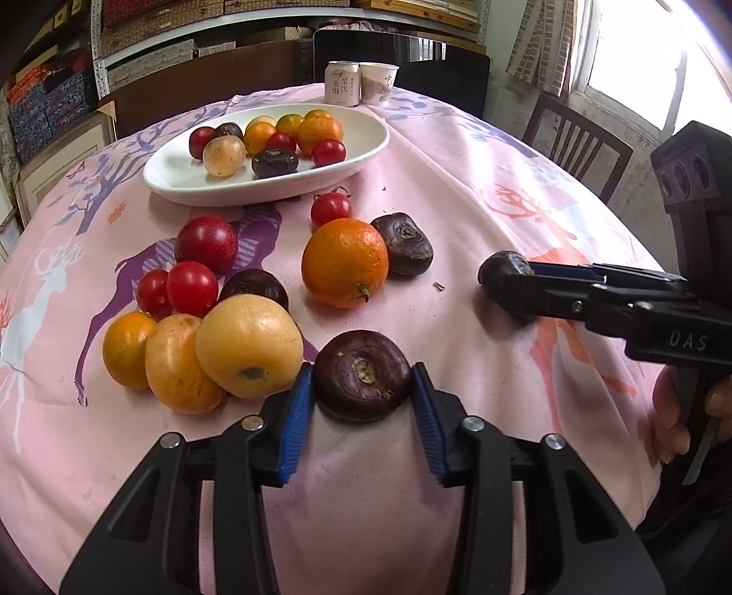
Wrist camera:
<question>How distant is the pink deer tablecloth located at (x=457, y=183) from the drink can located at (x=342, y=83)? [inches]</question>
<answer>13</answer>
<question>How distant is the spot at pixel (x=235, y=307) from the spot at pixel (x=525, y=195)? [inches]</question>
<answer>12</answer>
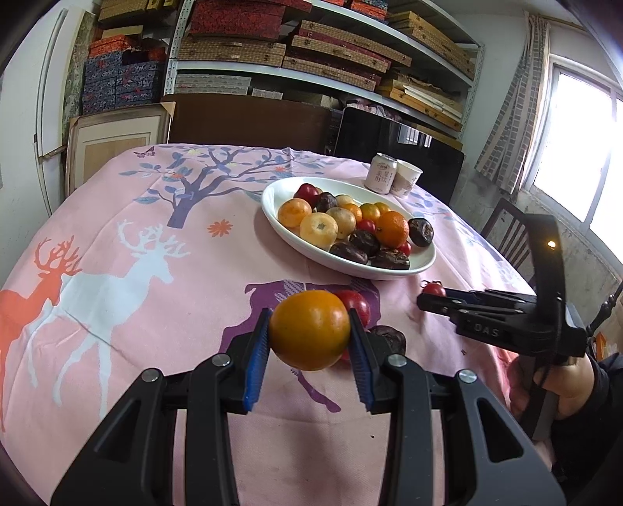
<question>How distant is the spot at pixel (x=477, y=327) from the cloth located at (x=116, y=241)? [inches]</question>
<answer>14</answer>
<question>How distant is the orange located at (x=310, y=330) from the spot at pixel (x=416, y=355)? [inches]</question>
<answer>6</answer>
